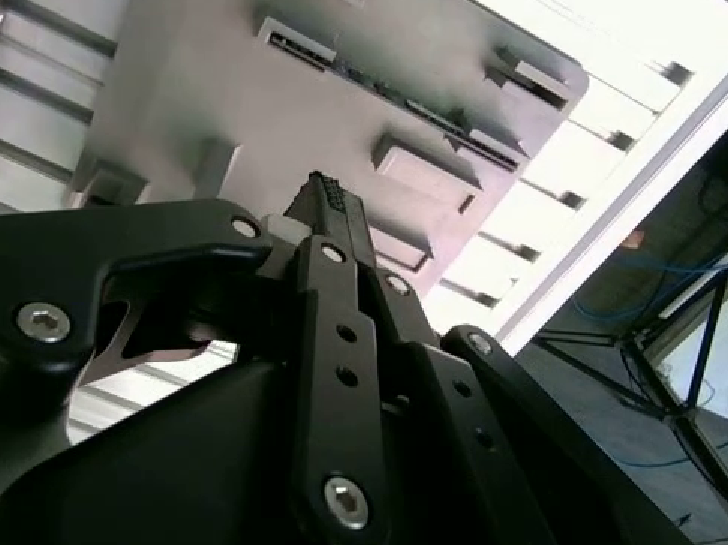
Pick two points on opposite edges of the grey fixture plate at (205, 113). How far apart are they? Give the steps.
Physical size: about 20.6 cm
Opposite edges: (126, 24), (526, 162)
Size in pixels = sqrt((526 - 126)^2 + (162 - 24)^2) = 423 px
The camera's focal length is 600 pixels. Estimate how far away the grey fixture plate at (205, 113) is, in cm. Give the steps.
Depth = focal length * physical size / size in pixels = 600 * 20.6 / 423 = 29.2 cm
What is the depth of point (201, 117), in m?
0.309
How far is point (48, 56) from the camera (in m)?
0.303
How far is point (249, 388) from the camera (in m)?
0.086
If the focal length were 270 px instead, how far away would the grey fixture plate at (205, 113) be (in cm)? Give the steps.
Depth = focal length * physical size / size in pixels = 270 * 20.6 / 423 = 13.1 cm
